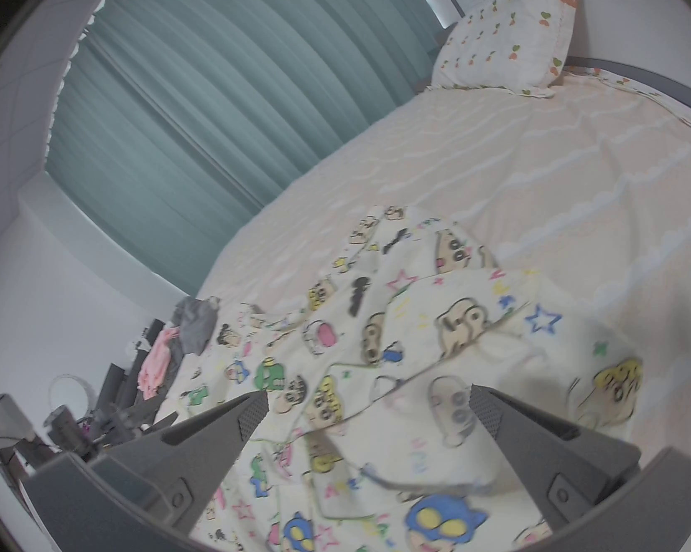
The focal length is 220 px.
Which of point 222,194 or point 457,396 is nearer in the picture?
point 457,396

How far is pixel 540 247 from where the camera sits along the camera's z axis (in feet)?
0.455

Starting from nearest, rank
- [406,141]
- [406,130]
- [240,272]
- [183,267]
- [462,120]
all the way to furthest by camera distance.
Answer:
1. [462,120]
2. [406,141]
3. [406,130]
4. [240,272]
5. [183,267]

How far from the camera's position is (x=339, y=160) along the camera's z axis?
0.809 metres

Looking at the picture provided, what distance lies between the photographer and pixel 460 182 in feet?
0.827

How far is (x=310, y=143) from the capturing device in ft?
4.253

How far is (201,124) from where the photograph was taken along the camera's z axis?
114.3 cm

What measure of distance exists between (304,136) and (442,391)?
1536 mm

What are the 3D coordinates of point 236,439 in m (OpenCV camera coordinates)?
(-0.041, 0.059, 0.063)

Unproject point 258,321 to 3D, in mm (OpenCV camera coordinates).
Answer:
(-154, 80, 369)

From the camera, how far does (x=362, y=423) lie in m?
0.148

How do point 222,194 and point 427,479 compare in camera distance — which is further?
point 222,194

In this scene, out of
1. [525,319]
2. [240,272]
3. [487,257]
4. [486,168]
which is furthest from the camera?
[240,272]

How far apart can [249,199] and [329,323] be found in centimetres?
162.3

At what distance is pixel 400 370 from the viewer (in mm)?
151

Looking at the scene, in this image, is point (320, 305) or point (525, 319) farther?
point (320, 305)

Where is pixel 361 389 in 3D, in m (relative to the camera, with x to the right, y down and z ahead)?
(0.013, 0.095, 0.167)

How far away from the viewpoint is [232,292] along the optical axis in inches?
25.10

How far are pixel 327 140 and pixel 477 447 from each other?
155.4 centimetres

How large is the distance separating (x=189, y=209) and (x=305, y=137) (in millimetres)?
1136

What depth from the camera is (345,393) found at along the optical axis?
17.7 cm

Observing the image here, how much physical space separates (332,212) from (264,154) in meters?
1.229

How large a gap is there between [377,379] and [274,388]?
151mm
